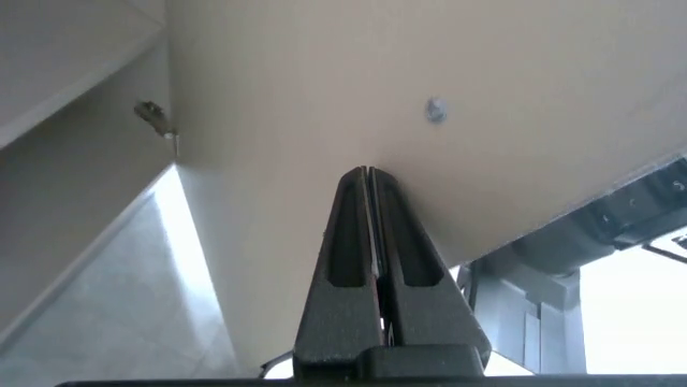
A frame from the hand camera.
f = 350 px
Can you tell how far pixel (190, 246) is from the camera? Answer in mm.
767 millimetres
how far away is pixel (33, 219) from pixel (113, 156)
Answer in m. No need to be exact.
0.16 metres
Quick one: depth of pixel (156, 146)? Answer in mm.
707 millimetres
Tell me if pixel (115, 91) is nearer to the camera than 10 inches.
No
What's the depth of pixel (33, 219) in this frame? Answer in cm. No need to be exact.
56 centimetres
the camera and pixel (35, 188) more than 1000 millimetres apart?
No
